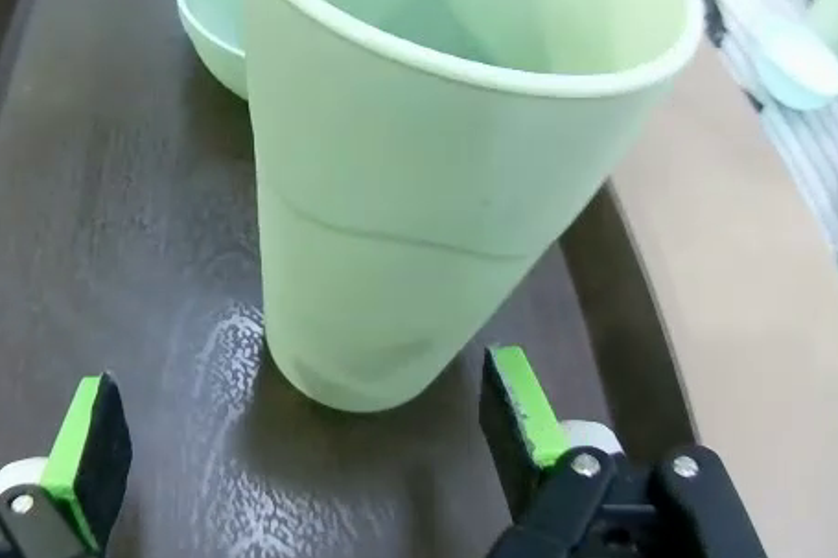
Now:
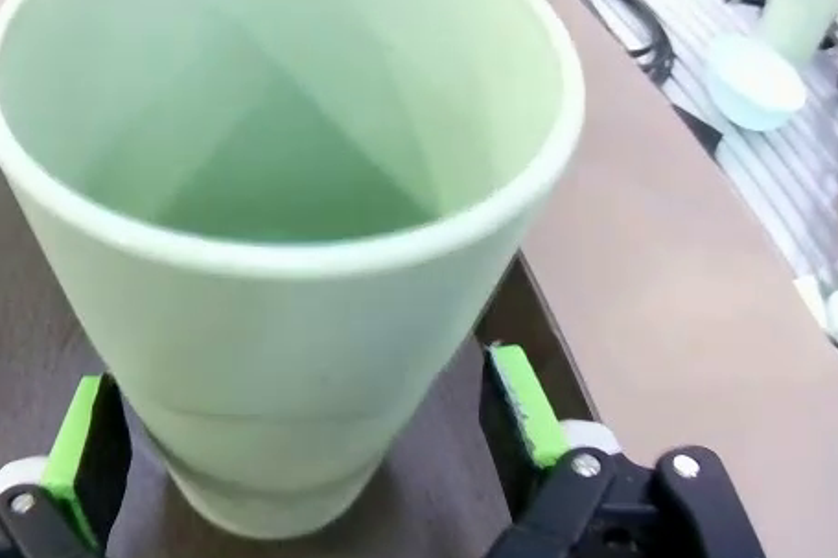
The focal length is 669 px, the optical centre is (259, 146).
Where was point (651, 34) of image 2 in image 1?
[706, 6]
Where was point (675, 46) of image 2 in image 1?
[726, 21]
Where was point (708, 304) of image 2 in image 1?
[740, 223]
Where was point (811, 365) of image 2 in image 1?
[825, 293]
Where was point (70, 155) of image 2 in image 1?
out of view
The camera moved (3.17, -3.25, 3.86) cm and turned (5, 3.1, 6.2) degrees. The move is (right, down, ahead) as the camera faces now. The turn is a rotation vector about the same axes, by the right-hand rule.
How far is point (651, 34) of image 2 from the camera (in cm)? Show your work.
In image 1: (706, 6)
Lens distortion: too large to triangulate
Depth ≈ 63.4 cm
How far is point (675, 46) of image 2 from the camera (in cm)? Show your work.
In image 1: (726, 21)
Lens distortion: too large to triangulate
Depth ≈ 62.6 cm
